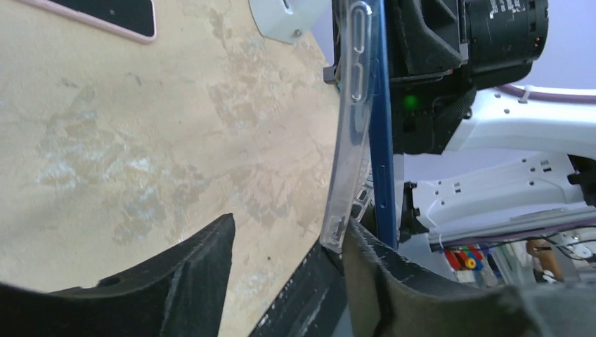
In the comparison between the phone case at (349, 126) and pixel (195, 115), the closer to the camera is the phone case at (349, 126).
The distance between the lens and pixel (1, 215) is 24 cm.
The 3D distance between the phone case at (349, 126) and pixel (426, 26) comes to 6 cm.
The range from the camera to pixel (486, 178) is 41 cm.
From the viewpoint of this photo, pixel (488, 55) is 22 cm away.
